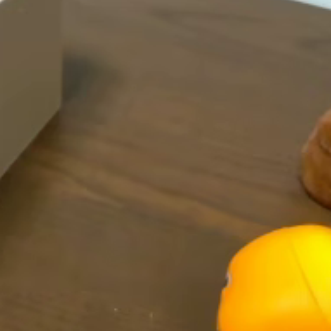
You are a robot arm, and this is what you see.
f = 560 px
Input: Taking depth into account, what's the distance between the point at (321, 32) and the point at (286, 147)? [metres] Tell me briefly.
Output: I'd say 0.194 m.
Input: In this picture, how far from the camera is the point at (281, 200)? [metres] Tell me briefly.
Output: 0.330 m or so.
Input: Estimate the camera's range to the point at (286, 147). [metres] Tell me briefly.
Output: The depth is 0.370 m.
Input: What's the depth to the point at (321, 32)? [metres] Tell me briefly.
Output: 0.514 m, roughly.
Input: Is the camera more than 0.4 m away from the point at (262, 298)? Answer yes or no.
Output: no
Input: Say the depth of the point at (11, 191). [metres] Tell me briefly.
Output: The point at (11, 191) sits about 0.312 m away.
